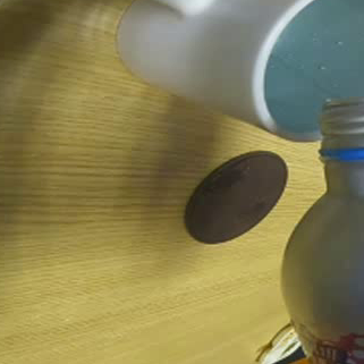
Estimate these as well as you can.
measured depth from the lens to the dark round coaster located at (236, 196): 33cm
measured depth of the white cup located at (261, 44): 10cm
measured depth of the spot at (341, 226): 9cm
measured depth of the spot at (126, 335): 34cm
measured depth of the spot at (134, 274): 31cm
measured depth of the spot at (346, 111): 9cm
